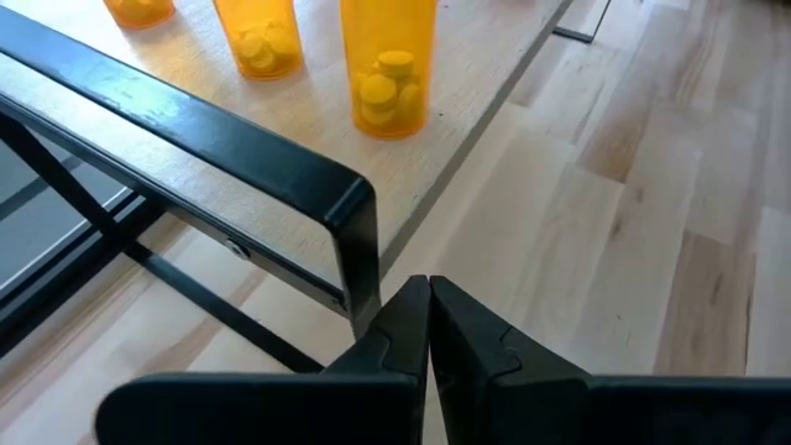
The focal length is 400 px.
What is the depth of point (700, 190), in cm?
29.5
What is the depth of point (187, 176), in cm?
10.3
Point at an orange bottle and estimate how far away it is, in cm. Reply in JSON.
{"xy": [260, 20], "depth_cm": 12.5}
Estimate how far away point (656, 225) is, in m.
0.278
